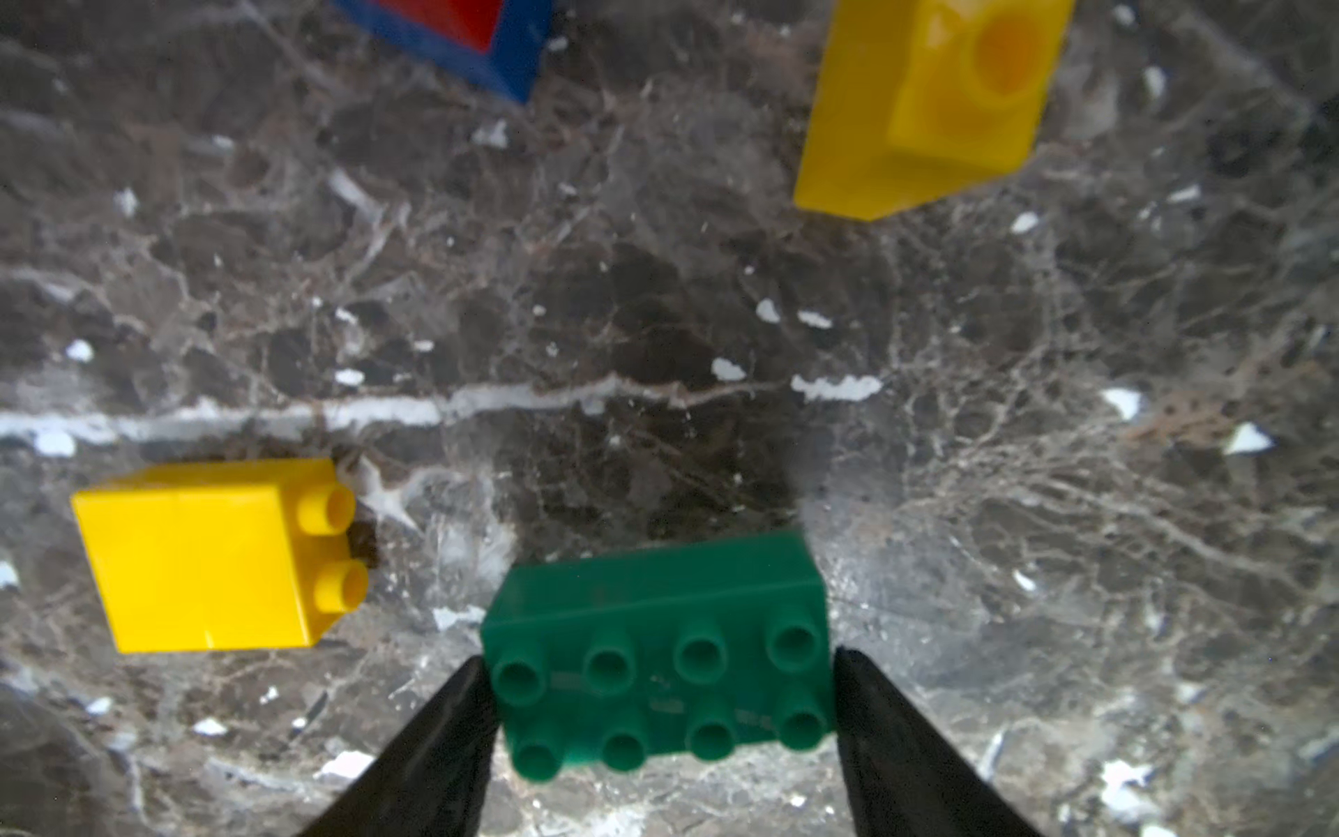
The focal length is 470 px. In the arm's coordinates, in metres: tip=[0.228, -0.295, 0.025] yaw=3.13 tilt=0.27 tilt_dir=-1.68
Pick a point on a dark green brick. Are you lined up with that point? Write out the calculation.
Dark green brick: pixel (653, 616)
Going straight down, the gripper lands at: (658, 671)
Offset right in the picture ≈ -0.001 m
Offset up in the picture ≈ 0.017 m
Picture right, in the arm's axes = (cos(yaw), sin(yaw)) = (cos(3.13), sin(3.13)) = (-1.000, 0.012)
Picture up, in the arm's axes = (-sin(yaw), cos(yaw)) = (-0.012, -1.000)
Move = offset right · picture right + offset up · picture up = -0.001 · (-1.000, 0.012) + 0.017 · (-0.012, -1.000) = (0.001, -0.017) m
Target = tip + move = (0.228, -0.295) + (0.001, -0.017) = (0.229, -0.312) m
Distance to move = √(0.001² + (-0.017)²) = 0.017 m
Lined up (within 0.02 m)? 0.017 < 0.02, so yes
